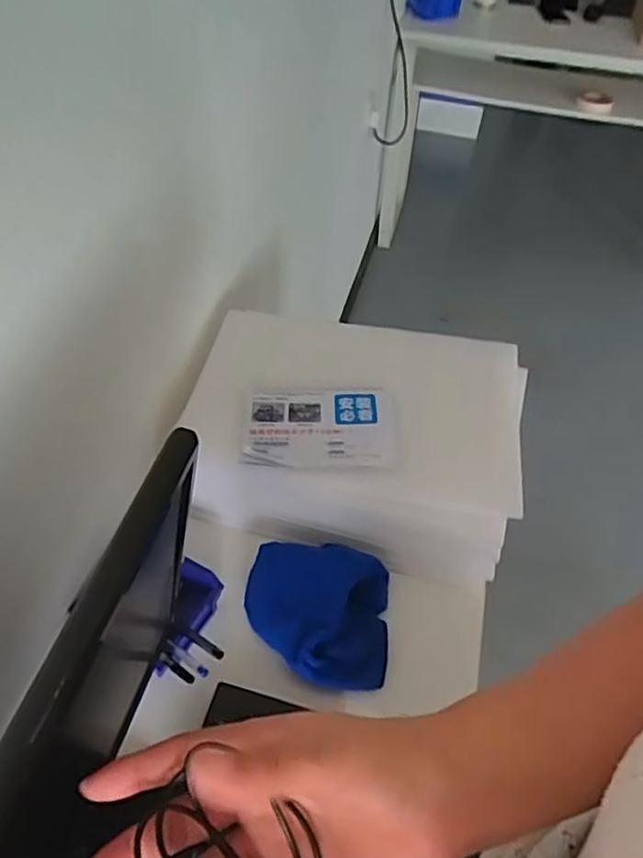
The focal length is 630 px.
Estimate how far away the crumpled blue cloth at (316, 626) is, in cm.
63.9
